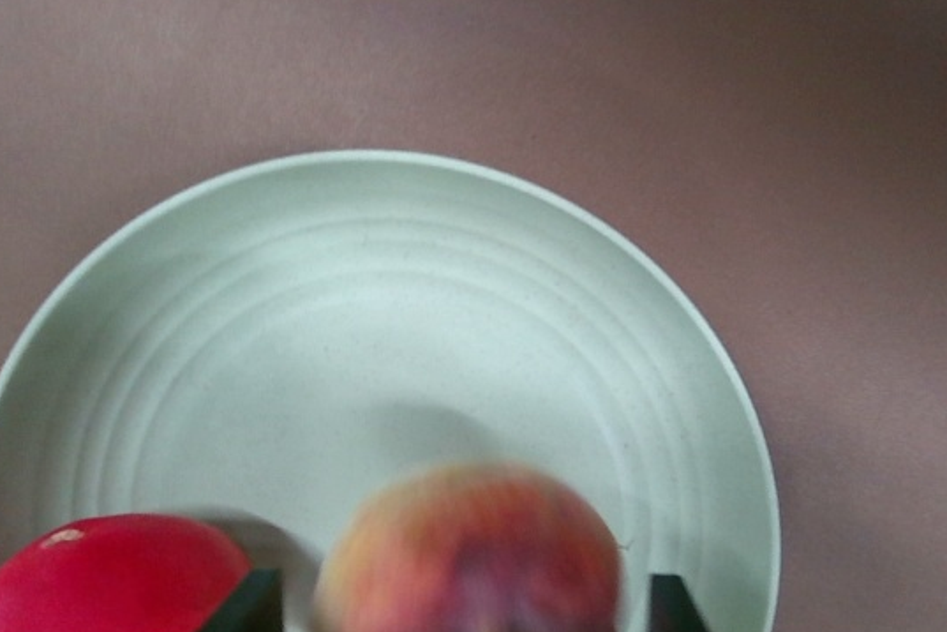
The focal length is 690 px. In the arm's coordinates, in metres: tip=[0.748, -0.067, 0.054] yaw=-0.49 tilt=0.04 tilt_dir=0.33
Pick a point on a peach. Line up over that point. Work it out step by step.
Peach: at (469, 618)
Where the gripper would land: (470, 593)
Offset right in the image ≈ 0.002 m
Offset up in the image ≈ 0.010 m (as if seen from straight overhead; perspective puts the point's pixel below the landing spot)
Image right, in the arm's axes = (cos(yaw), sin(yaw)) = (cos(-0.49), sin(-0.49)) = (0.882, -0.471)
Image up, in the arm's axes = (-sin(yaw), cos(yaw)) = (0.471, 0.882)
Move = offset right × image right + offset up × image up = 0.002 × (0.882, -0.471) + 0.010 × (0.471, 0.882) = (0.006, 0.008) m
New position = tip + move = (0.748, -0.067) + (0.006, 0.008) = (0.754, -0.059) m
Length of the move = √(0.006² + 0.008²) = 0.010 m
Lined up before the move (within 0.02 m)? 0.010 < 0.02, so yes
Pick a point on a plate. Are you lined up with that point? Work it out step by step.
Plate: at (387, 325)
Where the gripper would land: (470, 593)
Offset right in the image ≈ -0.025 m
Offset up in the image ≈ 0.062 m
Image right, in the arm's axes = (cos(yaw), sin(yaw)) = (cos(-0.49), sin(-0.49)) = (0.882, -0.471)
Image up, in the arm's axes = (-sin(yaw), cos(yaw)) = (0.471, 0.882)
Move = offset right × image right + offset up × image up = -0.025 × (0.882, -0.471) + 0.062 × (0.471, 0.882) = (0.007, 0.066) m
New position = tip + move = (0.748, -0.067) + (0.007, 0.066) = (0.755, -0.001) m
Length of the move = √(0.007² + 0.066²) = 0.066 m
Lined up (within 0.02 m)? 0.066 ≥ 0.02, so no
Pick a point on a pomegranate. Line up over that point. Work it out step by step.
Pomegranate: at (87, 606)
Where the gripper would land: (470, 593)
Offset right in the image ≈ -0.083 m
Offset up in the image ≈ 0.005 m
Image right, in the arm's axes = (cos(yaw), sin(yaw)) = (cos(-0.49), sin(-0.49)) = (0.882, -0.471)
Image up, in the arm's axes = (-sin(yaw), cos(yaw)) = (0.471, 0.882)
Move = offset right × image right + offset up × image up = -0.083 × (0.882, -0.471) + 0.005 × (0.471, 0.882) = (-0.071, 0.044) m
New position = tip + move = (0.748, -0.067) + (-0.071, 0.044) = (0.677, -0.023) m
Length of the move = √((-0.071)² + 0.044²) = 0.084 m
Lined up before the move (within 0.02 m)? 0.084 ≥ 0.02, so no
